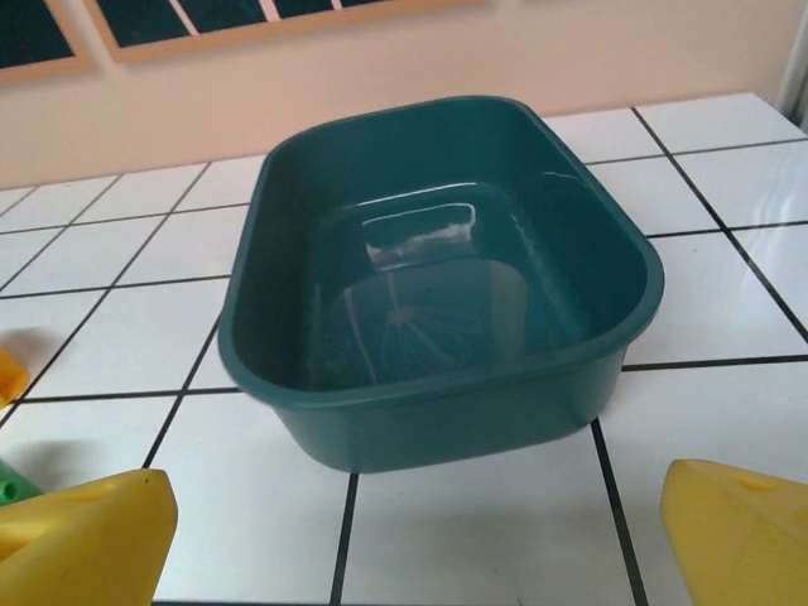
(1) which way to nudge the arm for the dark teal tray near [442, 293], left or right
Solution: Right
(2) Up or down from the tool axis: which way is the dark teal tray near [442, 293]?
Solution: Down
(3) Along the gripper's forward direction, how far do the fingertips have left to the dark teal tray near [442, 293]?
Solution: 0.189 m
